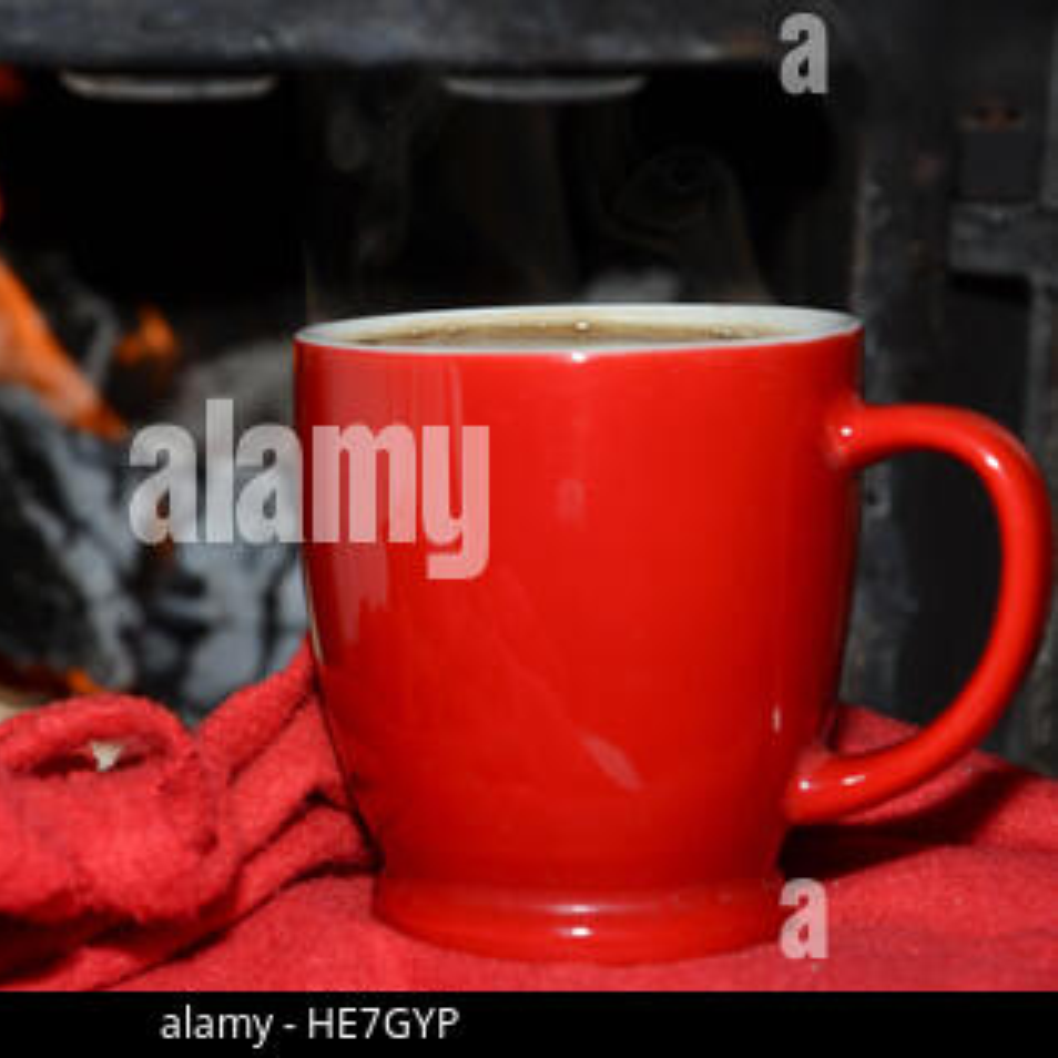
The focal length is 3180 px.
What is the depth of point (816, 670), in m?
0.495
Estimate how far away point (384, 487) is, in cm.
48.9
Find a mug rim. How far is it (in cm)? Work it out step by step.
Location: (587, 311)
Opposite edges: (294, 337), (860, 324)
Apparent span = √((860 - 294)² + (337 - 324)²) = 566 px
Physical span ≈ 9.0 cm
Depth = focal length × physical span / apparent span = 3180 × 9.0 / 566 = 50.6 cm
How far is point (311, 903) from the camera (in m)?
0.515
